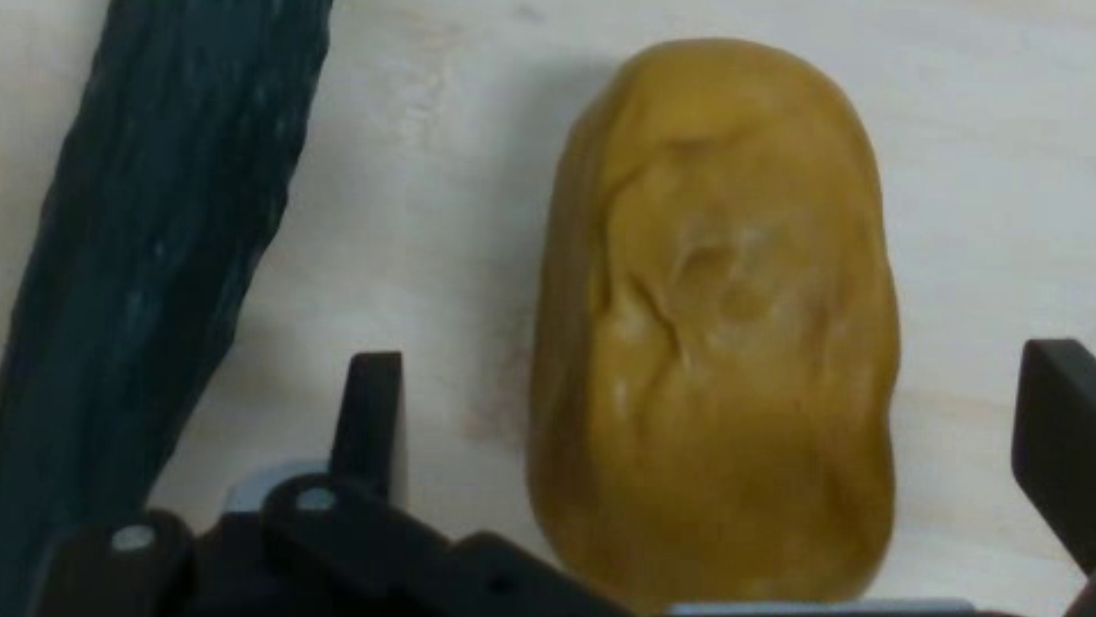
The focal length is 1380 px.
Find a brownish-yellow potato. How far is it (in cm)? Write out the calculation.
Pixel: (716, 317)
Edges: (535, 326), (899, 326)
Size in the image = 899 − 535 = 364 px
True size ≈ 5.3 cm
Depth = focal length × true size / size in the image = 1380 × 5.3 / 364 = 20.1 cm
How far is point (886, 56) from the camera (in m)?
0.25
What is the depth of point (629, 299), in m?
0.19
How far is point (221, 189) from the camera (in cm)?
20.5
